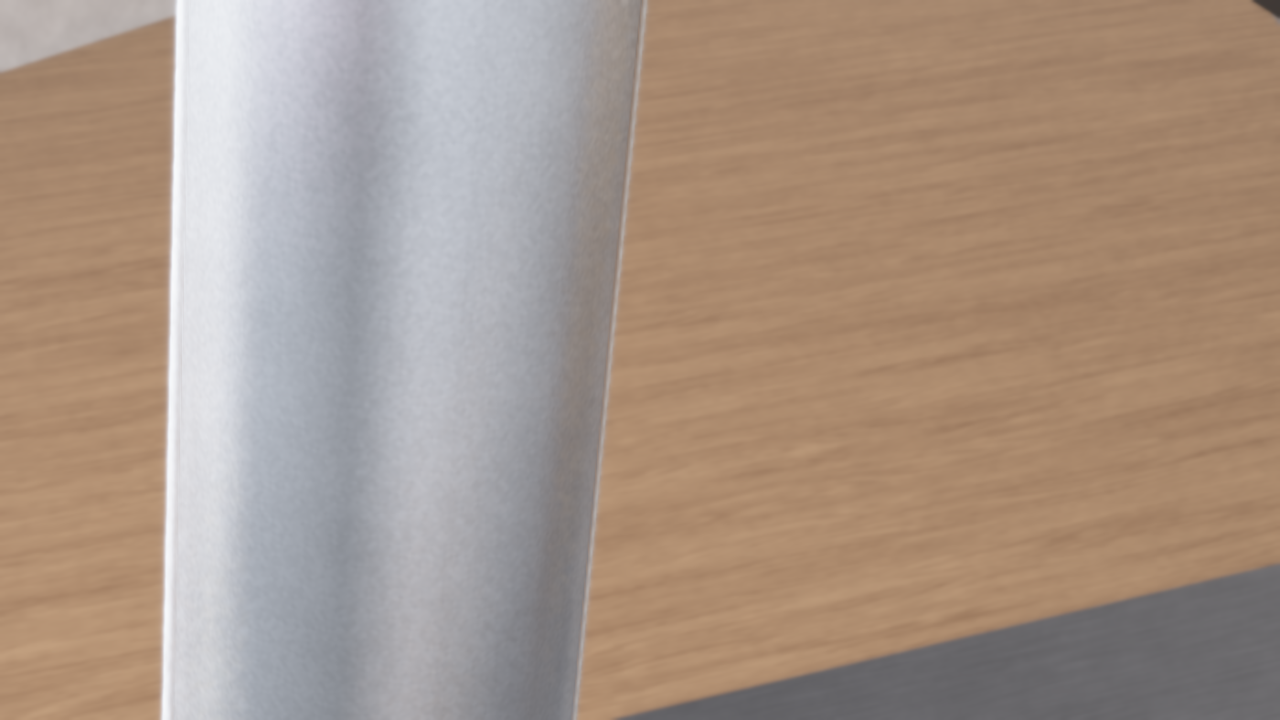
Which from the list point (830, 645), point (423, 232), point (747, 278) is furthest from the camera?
point (747, 278)

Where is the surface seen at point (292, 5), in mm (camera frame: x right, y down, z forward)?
(-33, -33, 175)

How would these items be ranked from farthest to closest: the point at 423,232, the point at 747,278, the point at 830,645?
the point at 747,278 > the point at 830,645 > the point at 423,232

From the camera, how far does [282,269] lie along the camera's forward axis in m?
0.183

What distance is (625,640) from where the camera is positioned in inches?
74.58

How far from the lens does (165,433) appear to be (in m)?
2.307

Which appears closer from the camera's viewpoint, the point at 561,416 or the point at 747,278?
the point at 561,416

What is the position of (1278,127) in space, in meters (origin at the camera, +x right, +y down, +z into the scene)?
(1.070, -0.390, 3.127)

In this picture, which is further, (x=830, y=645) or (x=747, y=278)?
(x=747, y=278)

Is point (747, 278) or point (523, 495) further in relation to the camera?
point (747, 278)

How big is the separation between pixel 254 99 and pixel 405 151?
1.6cm

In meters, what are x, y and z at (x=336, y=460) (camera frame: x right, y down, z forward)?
(-0.031, 0.010, 0.187)

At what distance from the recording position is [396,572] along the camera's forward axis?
0.192 m

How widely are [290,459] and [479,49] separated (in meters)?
0.046

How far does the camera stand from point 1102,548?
2.018m

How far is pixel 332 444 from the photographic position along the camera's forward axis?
0.613 ft

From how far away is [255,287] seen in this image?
18.5cm

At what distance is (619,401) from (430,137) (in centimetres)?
216.8

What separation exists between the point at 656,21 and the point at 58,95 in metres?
1.168

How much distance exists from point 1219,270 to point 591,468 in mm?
2571

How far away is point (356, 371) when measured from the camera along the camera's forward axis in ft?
0.605

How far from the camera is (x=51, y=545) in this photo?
2.085 meters

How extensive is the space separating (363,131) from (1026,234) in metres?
2.663
